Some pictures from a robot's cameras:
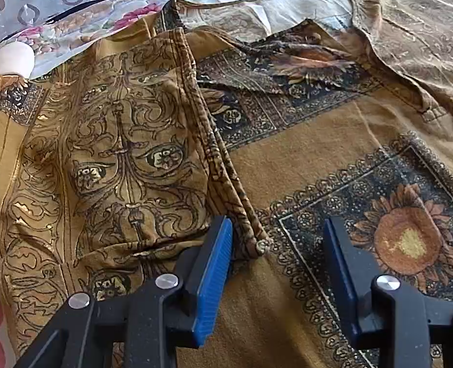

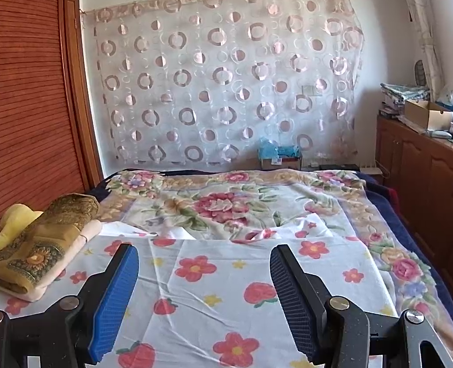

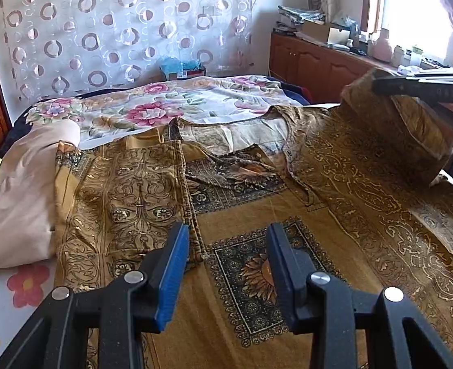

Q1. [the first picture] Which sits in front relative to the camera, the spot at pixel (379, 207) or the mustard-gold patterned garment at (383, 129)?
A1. The spot at pixel (379, 207)

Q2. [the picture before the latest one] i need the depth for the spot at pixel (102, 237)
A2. 536 millimeters

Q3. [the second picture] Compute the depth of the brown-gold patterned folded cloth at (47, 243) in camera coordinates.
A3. 443 millimeters

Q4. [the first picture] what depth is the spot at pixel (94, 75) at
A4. 207 millimeters

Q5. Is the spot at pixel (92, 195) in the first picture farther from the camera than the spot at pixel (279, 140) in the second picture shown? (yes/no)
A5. No

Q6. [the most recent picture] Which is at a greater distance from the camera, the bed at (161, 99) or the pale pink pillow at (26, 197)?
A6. The bed

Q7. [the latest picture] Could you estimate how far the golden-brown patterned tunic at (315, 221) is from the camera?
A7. 245 millimeters

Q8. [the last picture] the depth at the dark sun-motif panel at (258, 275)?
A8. 202 millimeters

